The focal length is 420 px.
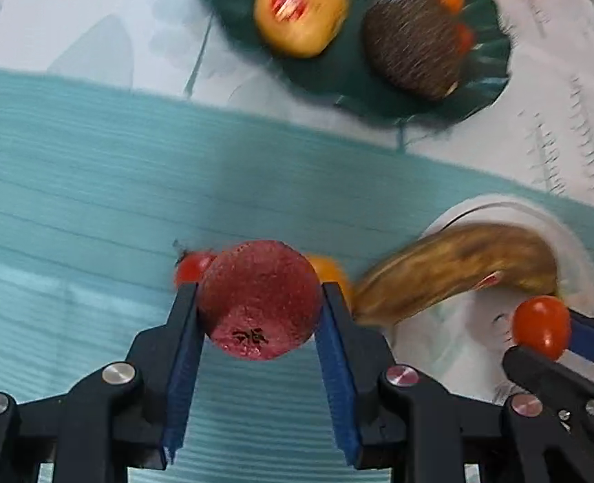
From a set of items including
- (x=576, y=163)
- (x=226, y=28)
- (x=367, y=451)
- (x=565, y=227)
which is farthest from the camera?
(x=576, y=163)

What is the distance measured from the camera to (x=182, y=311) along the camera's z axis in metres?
0.104

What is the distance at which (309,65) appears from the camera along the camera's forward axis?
0.231 metres

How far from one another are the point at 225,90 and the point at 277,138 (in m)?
0.042

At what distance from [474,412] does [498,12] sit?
32.5 centimetres

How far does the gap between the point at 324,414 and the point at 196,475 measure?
0.065 m

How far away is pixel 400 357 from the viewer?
0.673ft

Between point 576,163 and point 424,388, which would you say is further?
point 576,163

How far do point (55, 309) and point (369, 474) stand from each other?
0.169 m

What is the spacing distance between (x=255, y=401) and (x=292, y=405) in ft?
0.058

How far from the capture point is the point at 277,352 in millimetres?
111

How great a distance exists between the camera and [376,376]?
0.085 meters

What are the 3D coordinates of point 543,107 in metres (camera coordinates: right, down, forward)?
(0.209, -0.103, 0.298)

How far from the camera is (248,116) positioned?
224 mm

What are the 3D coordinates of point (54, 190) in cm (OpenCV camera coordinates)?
(-12.0, -2.3, 18.4)

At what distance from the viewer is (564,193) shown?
274mm

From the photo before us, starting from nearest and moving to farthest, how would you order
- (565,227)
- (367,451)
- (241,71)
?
(367,451) < (241,71) < (565,227)

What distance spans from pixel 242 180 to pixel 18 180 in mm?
118

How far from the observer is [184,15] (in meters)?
0.234

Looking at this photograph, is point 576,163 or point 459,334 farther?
point 576,163

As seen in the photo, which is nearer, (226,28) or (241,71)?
(226,28)

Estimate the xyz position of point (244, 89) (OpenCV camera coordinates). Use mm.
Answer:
(-29, -86, 228)

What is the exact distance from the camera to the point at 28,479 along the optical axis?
6.2 cm
